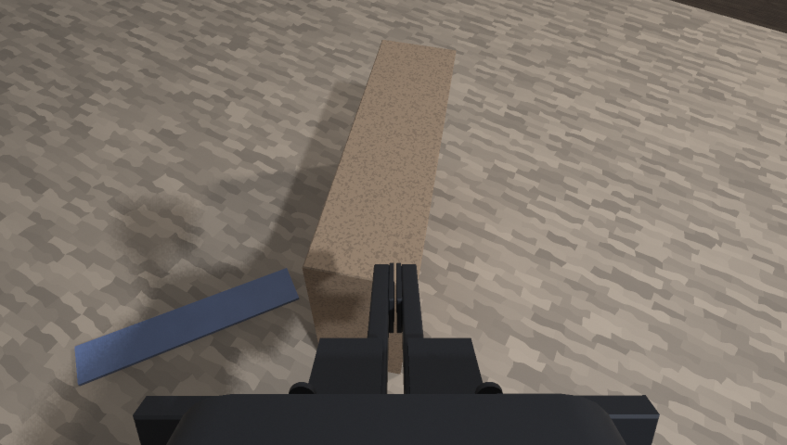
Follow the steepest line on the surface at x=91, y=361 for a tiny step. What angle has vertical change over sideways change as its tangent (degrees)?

0

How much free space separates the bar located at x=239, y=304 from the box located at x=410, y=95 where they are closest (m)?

0.033

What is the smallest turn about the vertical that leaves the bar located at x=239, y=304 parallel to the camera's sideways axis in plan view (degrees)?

26

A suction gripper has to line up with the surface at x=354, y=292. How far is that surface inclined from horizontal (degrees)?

90

